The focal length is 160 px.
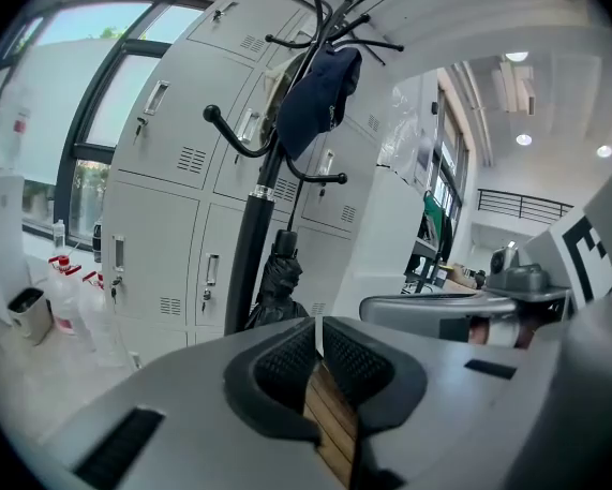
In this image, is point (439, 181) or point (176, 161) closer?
point (176, 161)

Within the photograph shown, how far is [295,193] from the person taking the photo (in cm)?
52.0

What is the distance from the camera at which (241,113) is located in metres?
0.375

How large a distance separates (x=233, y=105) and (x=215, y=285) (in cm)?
54.8

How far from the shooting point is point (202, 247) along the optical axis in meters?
0.433

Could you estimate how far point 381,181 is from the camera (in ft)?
2.099

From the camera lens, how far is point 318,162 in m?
0.526

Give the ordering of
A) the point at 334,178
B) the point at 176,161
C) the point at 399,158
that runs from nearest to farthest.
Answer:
the point at 334,178 < the point at 176,161 < the point at 399,158

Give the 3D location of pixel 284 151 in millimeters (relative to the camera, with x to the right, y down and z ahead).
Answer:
(-39, -162, 257)

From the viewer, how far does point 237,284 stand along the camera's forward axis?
0.286 m

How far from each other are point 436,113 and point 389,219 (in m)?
2.345

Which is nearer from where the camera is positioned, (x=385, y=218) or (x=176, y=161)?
(x=176, y=161)

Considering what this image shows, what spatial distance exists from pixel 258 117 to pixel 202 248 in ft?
1.391

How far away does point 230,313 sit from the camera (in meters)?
0.295

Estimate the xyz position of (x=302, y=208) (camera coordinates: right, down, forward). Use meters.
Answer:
(-0.012, -0.126, 0.547)

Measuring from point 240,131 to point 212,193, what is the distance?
0.197m

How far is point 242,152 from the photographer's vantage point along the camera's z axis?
0.682 feet

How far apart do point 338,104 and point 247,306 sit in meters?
0.414

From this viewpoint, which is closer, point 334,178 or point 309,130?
point 309,130

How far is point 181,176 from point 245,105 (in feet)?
0.898

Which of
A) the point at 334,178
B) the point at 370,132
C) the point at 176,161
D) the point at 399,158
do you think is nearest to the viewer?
the point at 334,178

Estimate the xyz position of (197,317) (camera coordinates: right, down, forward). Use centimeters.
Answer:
(-36.5, 24.5, 46.9)

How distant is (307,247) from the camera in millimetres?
594
